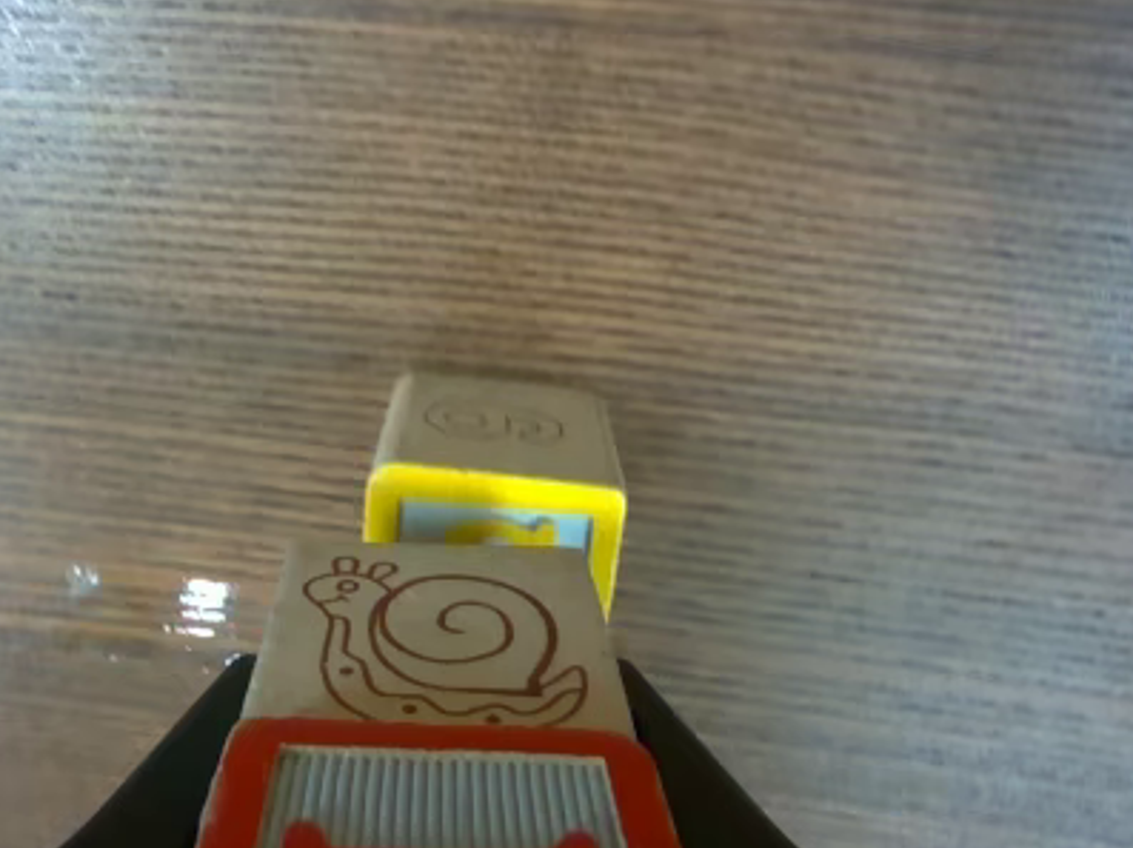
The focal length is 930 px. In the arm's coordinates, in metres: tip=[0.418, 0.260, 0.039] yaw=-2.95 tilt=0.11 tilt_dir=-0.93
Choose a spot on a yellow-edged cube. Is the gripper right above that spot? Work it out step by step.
Yellow-edged cube: pixel (498, 469)
Going straight down, the gripper lands at: (452, 482)
Offset right in the image ~ 0.006 m
Offset up in the image ~ 0.016 m
Image right, in the arm's axes = (cos(yaw), sin(yaw)) = (cos(-2.95), sin(-2.95)) = (-0.982, -0.190)
Image up, in the arm's axes = (-sin(yaw), cos(yaw)) = (0.190, -0.982)
Move = offset right * image right + offset up * image up = 0.006 * (-0.982, -0.190) + 0.016 * (0.190, -0.982) = (-0.003, -0.017) m
Goal = tip + move = (0.418, 0.260) + (-0.003, -0.017) = (0.415, 0.243) m
Distance to move = sqrt((-0.003)**2 + (-0.017)**2) = 0.017 m
Lined up (within 0.02 m)? 0.017 < 0.02, so yes
